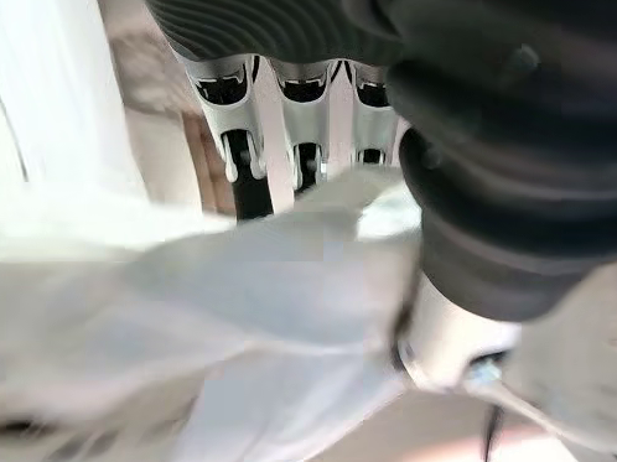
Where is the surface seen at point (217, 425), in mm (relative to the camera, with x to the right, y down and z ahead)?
(-21, 44, 86)

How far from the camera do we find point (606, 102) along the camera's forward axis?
0.155ft

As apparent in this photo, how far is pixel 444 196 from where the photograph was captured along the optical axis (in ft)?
0.22

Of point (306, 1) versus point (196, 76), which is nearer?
point (306, 1)

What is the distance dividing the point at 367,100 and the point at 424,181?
6.7 cm

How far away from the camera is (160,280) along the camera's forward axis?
9.4cm

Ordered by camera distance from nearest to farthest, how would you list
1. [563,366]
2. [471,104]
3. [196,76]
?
[471,104] < [563,366] < [196,76]

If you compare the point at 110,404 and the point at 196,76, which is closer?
the point at 110,404

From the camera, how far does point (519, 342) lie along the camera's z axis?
3.41 inches

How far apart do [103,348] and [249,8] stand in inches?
3.16

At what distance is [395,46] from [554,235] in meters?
0.04

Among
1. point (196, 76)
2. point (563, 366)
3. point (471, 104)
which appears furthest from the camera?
point (196, 76)

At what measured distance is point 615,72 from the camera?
0.04m

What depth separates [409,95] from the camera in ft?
0.20

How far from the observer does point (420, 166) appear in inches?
2.77

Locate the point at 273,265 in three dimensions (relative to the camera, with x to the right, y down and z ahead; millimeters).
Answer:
(-9, 9, 97)

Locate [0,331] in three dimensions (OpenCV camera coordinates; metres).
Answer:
(-0.071, 0.023, 0.092)

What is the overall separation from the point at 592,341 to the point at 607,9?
0.06m

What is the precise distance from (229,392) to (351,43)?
0.264 feet

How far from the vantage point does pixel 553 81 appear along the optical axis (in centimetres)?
4.9

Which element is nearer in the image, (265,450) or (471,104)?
(471,104)

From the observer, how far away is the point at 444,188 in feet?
0.22

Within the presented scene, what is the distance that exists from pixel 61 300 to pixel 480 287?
0.09 metres
